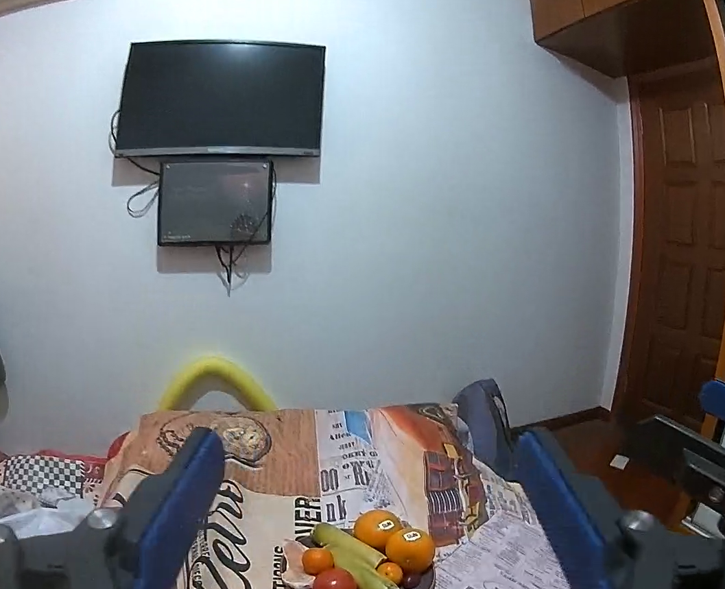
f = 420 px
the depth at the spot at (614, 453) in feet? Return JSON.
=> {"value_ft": 5.8}
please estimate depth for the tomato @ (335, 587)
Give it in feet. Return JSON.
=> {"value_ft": 1.2}
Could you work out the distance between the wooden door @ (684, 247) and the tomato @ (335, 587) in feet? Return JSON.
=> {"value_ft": 7.0}
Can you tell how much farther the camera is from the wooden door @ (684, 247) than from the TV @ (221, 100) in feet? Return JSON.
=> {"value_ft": 1.2}
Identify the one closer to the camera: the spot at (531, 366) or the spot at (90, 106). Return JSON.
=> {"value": "spot at (90, 106)"}
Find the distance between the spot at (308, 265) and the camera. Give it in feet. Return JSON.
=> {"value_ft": 5.0}
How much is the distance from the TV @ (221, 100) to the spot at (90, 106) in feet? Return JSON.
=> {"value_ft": 1.7}
